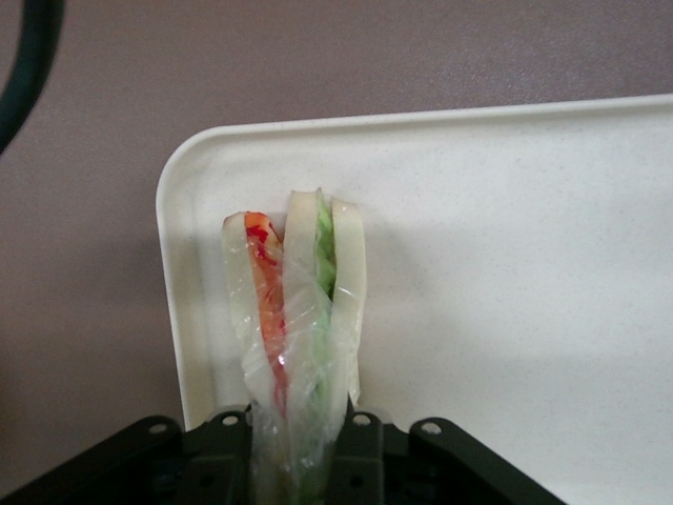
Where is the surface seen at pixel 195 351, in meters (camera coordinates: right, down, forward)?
(-0.069, 0.045, 0.195)

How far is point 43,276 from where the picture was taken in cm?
20.6

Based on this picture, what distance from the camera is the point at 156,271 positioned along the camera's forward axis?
0.643 feet

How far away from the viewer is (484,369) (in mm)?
179

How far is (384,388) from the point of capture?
188 millimetres

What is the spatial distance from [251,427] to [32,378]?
0.171 meters

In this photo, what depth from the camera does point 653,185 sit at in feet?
0.512

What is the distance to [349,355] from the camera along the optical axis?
137 mm

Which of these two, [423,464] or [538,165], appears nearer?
[423,464]

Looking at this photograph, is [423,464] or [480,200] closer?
[423,464]

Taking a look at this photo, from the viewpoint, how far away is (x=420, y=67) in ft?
0.529

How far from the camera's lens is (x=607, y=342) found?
0.169m

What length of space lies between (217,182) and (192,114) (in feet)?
0.103

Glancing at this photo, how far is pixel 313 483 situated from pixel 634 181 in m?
0.158

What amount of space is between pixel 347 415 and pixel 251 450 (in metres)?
0.029

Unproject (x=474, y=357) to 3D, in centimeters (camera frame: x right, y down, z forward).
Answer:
(5.9, 4.4, 17.9)

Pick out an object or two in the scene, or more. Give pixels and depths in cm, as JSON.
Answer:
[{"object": "sandwich", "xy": [300, 316], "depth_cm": 14.0}]

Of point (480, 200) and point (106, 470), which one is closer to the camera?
point (106, 470)
